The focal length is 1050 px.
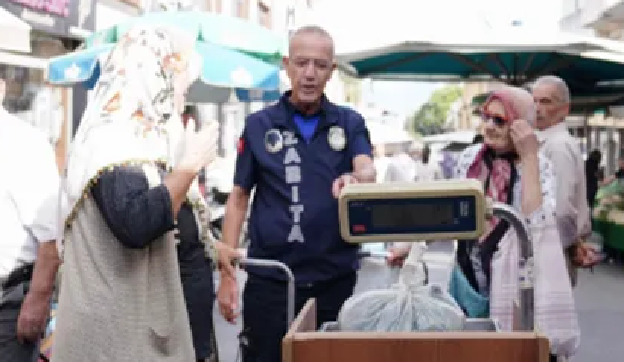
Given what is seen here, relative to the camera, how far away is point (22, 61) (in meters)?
17.3

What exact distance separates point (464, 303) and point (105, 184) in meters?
2.62

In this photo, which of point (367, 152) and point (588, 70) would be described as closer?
point (367, 152)

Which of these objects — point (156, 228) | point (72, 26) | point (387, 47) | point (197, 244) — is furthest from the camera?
point (72, 26)

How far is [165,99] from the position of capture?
10.6 ft

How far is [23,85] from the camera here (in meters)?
19.6

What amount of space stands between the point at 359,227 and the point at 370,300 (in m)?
0.24

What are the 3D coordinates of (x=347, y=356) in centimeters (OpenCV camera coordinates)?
(8, 37, 218)

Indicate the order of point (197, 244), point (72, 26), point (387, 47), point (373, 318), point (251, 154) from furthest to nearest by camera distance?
1. point (72, 26)
2. point (387, 47)
3. point (251, 154)
4. point (197, 244)
5. point (373, 318)

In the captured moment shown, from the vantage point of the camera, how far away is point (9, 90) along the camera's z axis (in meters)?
18.5

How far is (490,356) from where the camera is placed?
2.14m

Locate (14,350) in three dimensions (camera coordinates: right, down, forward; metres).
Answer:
(-1.18, 0.68, 4.26)

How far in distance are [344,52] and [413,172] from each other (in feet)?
20.4

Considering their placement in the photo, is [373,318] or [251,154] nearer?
[373,318]

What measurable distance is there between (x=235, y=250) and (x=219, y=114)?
1063 inches

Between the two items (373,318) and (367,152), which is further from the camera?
(367,152)

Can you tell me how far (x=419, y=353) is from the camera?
2.15m

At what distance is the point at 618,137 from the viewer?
38.8 m

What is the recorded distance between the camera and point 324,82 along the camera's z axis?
176 inches

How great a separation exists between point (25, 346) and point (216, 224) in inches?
275

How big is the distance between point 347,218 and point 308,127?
87.5 inches

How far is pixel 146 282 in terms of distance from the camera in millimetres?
3125

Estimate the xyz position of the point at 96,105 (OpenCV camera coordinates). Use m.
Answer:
(-0.63, -0.22, 3.16)
